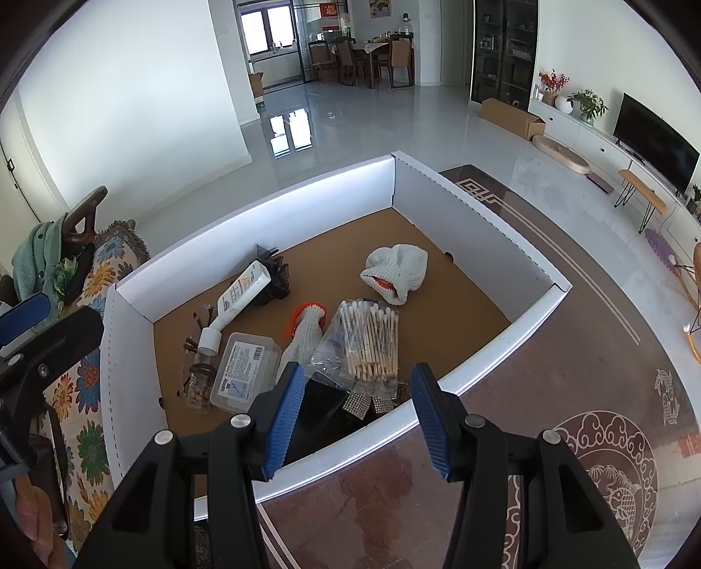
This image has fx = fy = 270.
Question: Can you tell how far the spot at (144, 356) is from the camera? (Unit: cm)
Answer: 29 cm

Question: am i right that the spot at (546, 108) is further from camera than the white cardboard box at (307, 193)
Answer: Yes

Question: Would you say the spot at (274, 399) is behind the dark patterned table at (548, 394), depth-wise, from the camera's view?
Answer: No

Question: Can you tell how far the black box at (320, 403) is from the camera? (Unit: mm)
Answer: 203 mm

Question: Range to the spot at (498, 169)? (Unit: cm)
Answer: 152 cm

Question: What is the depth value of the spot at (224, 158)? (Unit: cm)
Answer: 157 cm

